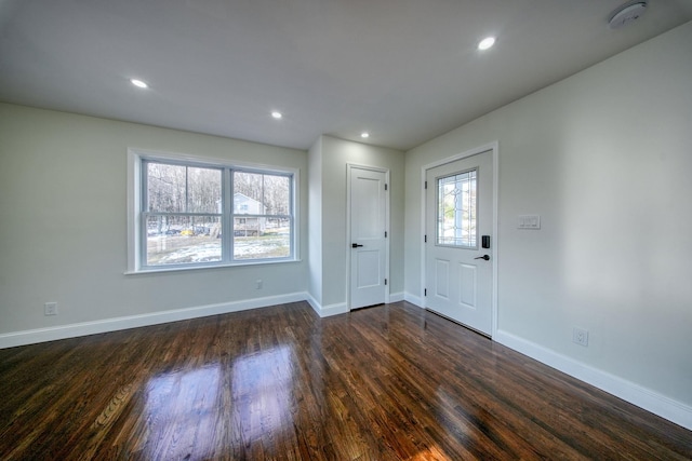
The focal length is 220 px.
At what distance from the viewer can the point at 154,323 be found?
2820 millimetres

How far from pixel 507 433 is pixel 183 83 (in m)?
3.61

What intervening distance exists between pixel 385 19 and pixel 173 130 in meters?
2.93

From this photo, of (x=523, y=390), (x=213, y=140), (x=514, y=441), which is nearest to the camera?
(x=514, y=441)

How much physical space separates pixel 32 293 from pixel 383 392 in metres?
3.76

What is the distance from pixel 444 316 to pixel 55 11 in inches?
171

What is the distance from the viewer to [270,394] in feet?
5.51

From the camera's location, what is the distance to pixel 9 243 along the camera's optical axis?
231 cm

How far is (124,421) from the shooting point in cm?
144

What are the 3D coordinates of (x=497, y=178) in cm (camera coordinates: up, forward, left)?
(56, 241, -165)

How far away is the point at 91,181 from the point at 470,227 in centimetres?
452

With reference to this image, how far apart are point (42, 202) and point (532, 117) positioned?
5.15 m

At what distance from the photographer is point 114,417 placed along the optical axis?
4.83 ft

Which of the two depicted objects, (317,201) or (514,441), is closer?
(514,441)

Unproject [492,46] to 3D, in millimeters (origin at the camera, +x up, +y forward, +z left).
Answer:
(1311, 1583, -1045)

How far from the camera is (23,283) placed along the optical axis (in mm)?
2361

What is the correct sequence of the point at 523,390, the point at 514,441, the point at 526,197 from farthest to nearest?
the point at 526,197
the point at 523,390
the point at 514,441

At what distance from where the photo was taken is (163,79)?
194 cm

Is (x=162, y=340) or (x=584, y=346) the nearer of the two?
(x=584, y=346)

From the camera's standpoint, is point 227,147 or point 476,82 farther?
point 227,147

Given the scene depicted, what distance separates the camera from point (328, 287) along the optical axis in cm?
314

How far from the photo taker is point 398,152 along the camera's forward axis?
3.67 meters

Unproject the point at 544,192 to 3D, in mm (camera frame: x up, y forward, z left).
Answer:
(351, 2059, -1840)
